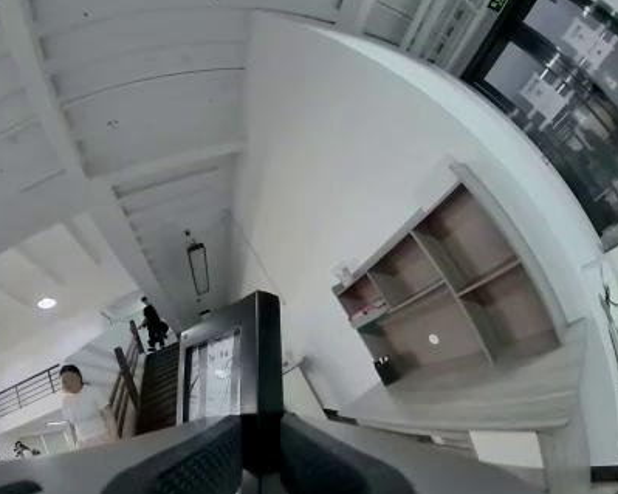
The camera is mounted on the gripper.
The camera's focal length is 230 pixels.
Q: nearer the camera? the spot at pixel <460, 339> or the spot at pixel <355, 110>
A. the spot at pixel <355, 110>
B. the spot at pixel <460, 339>
A: B. the spot at pixel <460, 339>
Q: From the camera's point of view, which is nearer: the spot at pixel <326, 293> or the spot at pixel <253, 206>?
A. the spot at pixel <253, 206>
B. the spot at pixel <326, 293>
A: B. the spot at pixel <326, 293>
Q: How far does the spot at pixel <343, 223> sit from the spot at pixel <326, 293>?
A. 1.18 meters
B. 0.26 meters
C. 0.12 meters
D. 0.56 meters
A: D. 0.56 meters
Q: From the camera's point of view, is the spot at pixel <343, 223> or the spot at pixel <281, 242> farther away?
A. the spot at pixel <343, 223>
B. the spot at pixel <281, 242>
A: B. the spot at pixel <281, 242>
Q: distance camera the spot at pixel <257, 208>
A. 3.34 meters
B. 0.83 meters
C. 2.10 meters
D. 1.32 meters
A: C. 2.10 meters
Q: What's the distance between the spot at pixel <253, 206> and the spot at pixel <355, 110>?
A. 2.40 meters
B. 1.38 meters
A: B. 1.38 meters
